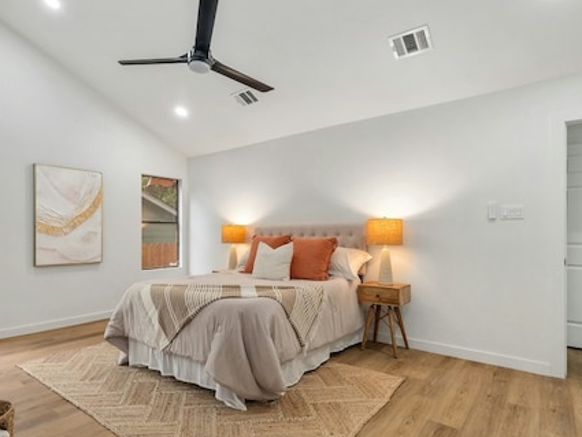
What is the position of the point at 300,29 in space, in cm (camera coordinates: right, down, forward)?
(6, -160, 321)

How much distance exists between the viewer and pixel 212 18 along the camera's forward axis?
7.47 ft

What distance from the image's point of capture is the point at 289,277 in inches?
146

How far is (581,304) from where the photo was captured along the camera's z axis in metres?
3.98

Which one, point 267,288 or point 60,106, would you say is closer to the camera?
point 267,288

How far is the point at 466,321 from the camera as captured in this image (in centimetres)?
359

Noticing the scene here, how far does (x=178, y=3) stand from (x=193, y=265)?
12.4ft

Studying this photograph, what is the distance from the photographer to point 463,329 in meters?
3.60

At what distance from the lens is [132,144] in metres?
5.02

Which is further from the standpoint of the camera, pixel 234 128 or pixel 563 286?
pixel 234 128

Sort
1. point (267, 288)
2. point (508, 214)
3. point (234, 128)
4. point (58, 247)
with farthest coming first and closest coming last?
point (234, 128)
point (58, 247)
point (508, 214)
point (267, 288)

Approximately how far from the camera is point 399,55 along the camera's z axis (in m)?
3.32

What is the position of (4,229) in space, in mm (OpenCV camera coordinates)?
(-3170, 119, 3657)

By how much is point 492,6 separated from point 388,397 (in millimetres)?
2815

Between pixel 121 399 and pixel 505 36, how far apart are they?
3870mm

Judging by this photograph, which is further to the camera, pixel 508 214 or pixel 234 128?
pixel 234 128

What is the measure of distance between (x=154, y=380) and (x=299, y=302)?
4.28 feet

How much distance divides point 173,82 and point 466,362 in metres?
4.20

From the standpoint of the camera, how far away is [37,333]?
3809 millimetres

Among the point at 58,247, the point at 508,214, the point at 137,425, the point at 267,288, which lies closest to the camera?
the point at 137,425

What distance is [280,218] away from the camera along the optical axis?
489cm

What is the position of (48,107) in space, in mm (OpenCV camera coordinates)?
(-2928, -1334, 4113)

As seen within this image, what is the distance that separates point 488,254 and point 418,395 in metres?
1.52
